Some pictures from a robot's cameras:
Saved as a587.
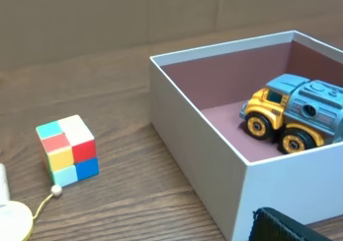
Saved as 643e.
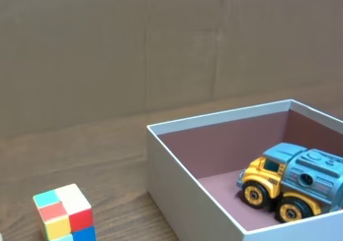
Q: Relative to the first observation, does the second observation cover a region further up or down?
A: up
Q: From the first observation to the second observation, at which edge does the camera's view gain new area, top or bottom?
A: top
